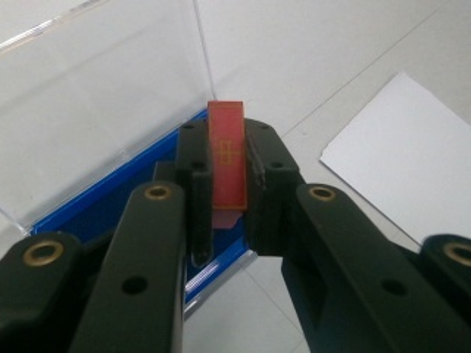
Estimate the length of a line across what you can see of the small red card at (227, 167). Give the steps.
Physical span ≈ 4.3 cm
Endpoints: (225, 101), (230, 226)
Span in the image = √((230 - 225)² + (226 - 101)²) = 125 px
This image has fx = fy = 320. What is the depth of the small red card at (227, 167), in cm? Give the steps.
Depth = focal length × physical span / span in the image = 320 × 4.3 / 125 = 11.0 cm
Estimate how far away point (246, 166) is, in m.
0.102
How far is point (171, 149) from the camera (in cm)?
19.3
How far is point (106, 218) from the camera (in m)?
0.175
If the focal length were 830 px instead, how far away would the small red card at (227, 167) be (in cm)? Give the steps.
Depth = focal length × physical span / span in the image = 830 × 4.3 / 125 = 28.6 cm
